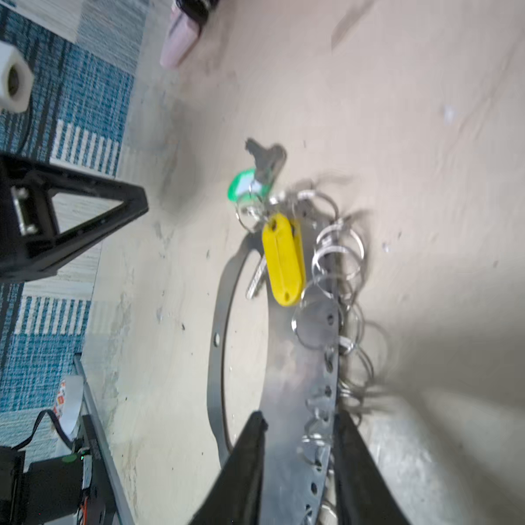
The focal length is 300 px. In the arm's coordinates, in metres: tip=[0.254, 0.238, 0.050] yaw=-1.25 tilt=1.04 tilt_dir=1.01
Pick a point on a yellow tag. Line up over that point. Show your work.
Yellow tag: at (282, 243)
Spot straight below the gripper: (362, 410)
Gap right in the picture ≈ -0.035 m
Gap up in the picture ≈ 0.072 m
Picture right, in the arm's axes = (cos(yaw), sin(yaw)) = (cos(-1.25), sin(-1.25)) = (0.315, -0.949)
Picture up, in the arm's axes = (-sin(yaw), cos(yaw)) = (0.949, 0.315)
Move = gap right × picture right + gap up × picture up = -0.035 × (0.315, -0.949) + 0.072 × (0.949, 0.315) = (0.057, 0.056) m
Target = tip + move = (0.254, 0.238) + (0.057, 0.056) = (0.311, 0.294) m
Length of the move = √(0.057² + 0.056²) = 0.080 m
Lined up already (within 0.02 m)? 0.080 ≥ 0.02, so no
